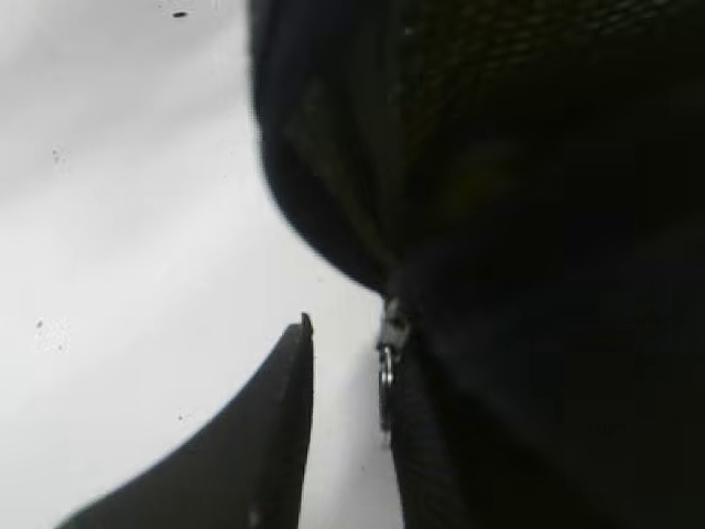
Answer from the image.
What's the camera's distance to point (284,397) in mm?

85 mm

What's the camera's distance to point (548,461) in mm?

70 mm

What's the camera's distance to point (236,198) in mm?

208 mm

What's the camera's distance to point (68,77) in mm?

260 mm

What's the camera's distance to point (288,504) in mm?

82 mm

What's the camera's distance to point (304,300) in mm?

183 mm

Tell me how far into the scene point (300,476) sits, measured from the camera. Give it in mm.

100 mm

